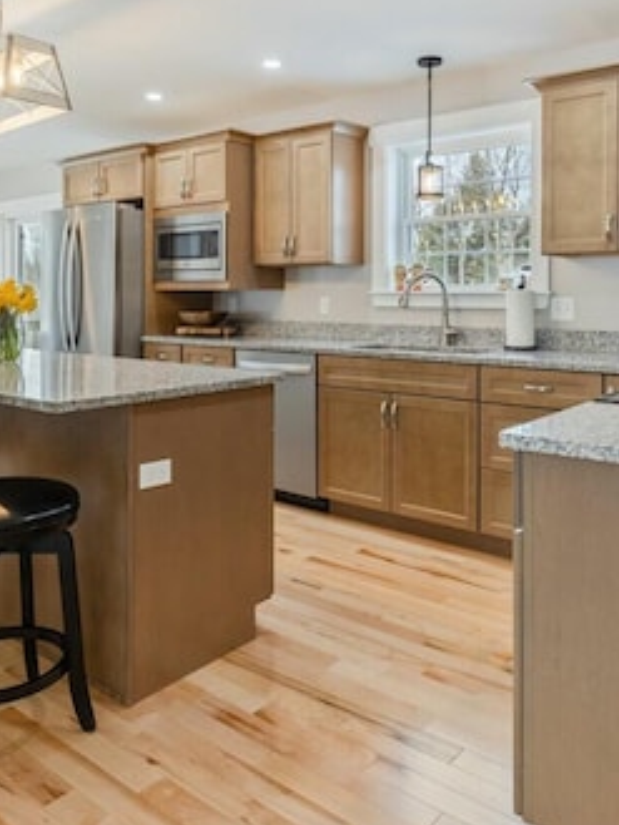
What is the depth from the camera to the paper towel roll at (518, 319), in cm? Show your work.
Edges: (520, 288), (520, 351)
Real span parallel to the image plane ≈ 31.7 cm
Apparent span = 351 - 288 = 63 px
Focal length ≈ 760 px
Distance from the camera = focal length × real span / apparent span = 760 × 31.7 / 63 = 382.4 cm
